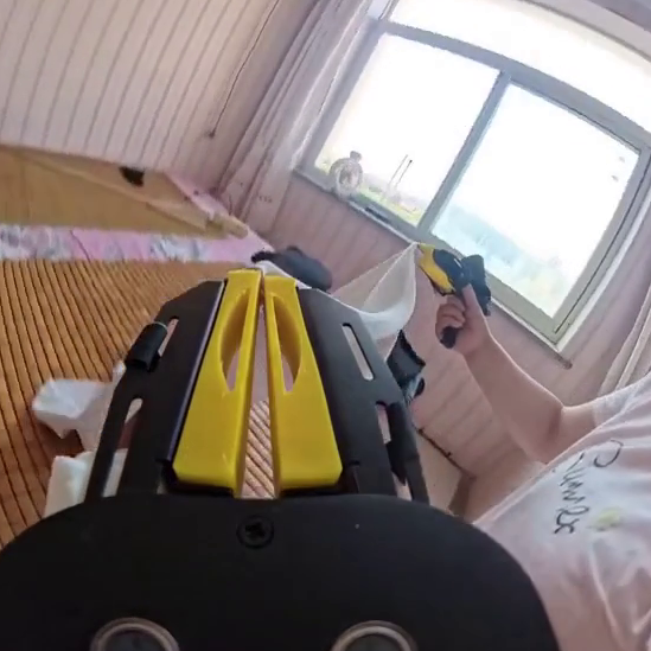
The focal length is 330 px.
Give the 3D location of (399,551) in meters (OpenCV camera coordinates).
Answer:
(0.014, 0.039, 0.051)

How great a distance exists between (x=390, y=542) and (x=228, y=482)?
1.29 inches

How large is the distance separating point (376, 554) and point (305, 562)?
0.012 meters

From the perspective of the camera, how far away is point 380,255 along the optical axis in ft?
5.868

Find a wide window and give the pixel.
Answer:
(514, 164)

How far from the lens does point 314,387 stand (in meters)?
0.082

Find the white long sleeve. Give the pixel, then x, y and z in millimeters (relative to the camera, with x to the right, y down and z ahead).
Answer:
[72,413], at (-406, 163, 443)

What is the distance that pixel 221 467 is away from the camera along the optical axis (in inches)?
2.50

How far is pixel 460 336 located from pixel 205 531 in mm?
507

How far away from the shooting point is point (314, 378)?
84 millimetres

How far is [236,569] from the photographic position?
4.5 cm

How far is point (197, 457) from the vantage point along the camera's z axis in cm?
6.4

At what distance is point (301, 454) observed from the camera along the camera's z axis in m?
0.069

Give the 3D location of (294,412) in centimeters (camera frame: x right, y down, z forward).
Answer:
(-0.7, 2.0, 7.6)

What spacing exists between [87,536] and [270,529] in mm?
32

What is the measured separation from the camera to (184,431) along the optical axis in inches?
2.65
